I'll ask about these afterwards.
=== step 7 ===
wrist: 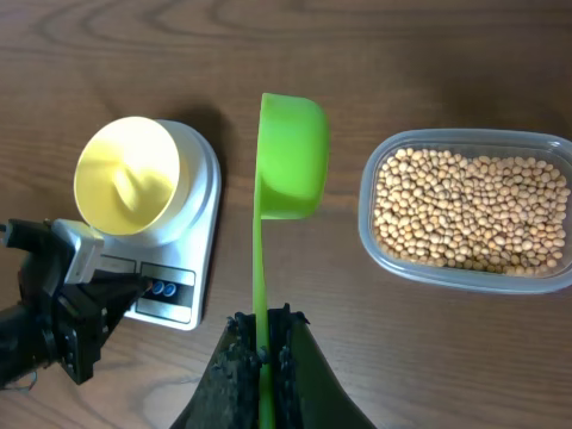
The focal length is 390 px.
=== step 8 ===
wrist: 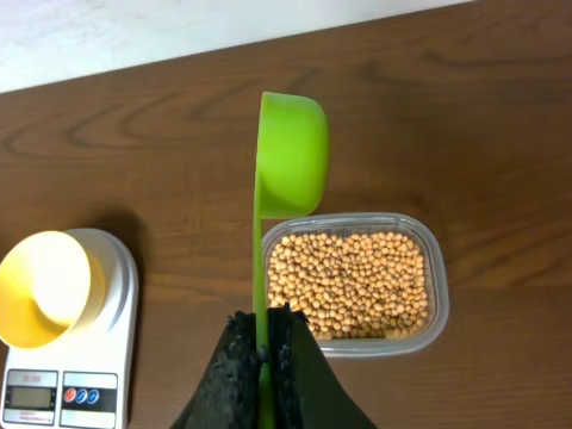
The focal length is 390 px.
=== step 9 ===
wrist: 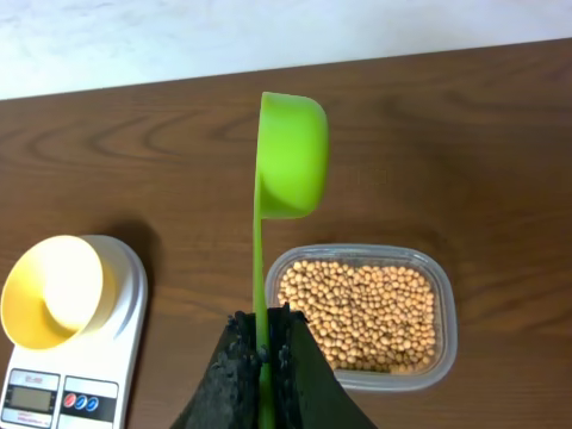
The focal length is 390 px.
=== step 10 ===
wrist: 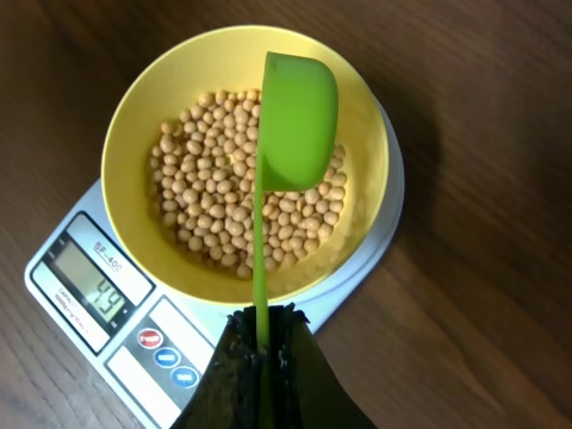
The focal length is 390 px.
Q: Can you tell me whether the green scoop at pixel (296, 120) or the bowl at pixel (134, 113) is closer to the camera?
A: green scoop
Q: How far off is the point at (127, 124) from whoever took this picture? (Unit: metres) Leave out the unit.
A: 0.17
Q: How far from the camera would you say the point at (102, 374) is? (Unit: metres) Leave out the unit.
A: 0.21
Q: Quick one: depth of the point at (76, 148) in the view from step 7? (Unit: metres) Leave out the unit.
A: 0.49
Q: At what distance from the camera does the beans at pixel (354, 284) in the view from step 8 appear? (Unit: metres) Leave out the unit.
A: 0.36
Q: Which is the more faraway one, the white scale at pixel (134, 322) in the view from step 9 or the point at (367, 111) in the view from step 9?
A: point at (367, 111) in the view from step 9
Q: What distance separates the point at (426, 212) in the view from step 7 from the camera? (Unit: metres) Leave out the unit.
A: 0.32
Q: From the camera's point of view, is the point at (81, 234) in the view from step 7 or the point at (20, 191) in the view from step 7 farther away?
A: point at (20, 191) in the view from step 7
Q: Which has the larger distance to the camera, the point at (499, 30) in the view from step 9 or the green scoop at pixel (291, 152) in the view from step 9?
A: point at (499, 30) in the view from step 9
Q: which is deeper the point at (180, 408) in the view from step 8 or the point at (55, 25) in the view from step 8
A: point at (55, 25) in the view from step 8
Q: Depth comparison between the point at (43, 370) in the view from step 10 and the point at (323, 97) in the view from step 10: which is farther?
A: point at (43, 370) in the view from step 10
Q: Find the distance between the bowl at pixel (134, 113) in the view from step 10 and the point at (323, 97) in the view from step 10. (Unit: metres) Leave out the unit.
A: 0.09
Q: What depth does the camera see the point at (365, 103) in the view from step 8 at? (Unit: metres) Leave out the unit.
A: 0.48
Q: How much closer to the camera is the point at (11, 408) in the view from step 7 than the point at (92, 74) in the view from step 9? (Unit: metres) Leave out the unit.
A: 0.13
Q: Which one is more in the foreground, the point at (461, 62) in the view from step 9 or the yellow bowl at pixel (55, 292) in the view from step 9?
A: yellow bowl at pixel (55, 292) in the view from step 9
